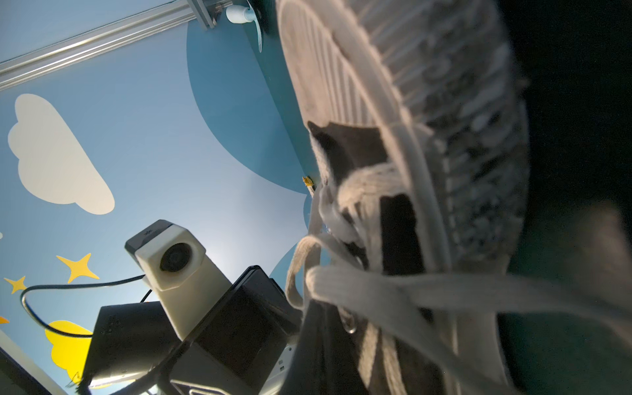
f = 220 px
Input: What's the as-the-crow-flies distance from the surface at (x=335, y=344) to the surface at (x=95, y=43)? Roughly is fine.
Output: approximately 79 cm
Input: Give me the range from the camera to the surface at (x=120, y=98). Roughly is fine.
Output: approximately 57 cm
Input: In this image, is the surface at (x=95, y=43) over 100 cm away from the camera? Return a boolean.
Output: false
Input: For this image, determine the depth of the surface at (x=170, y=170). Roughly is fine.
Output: approximately 64 cm
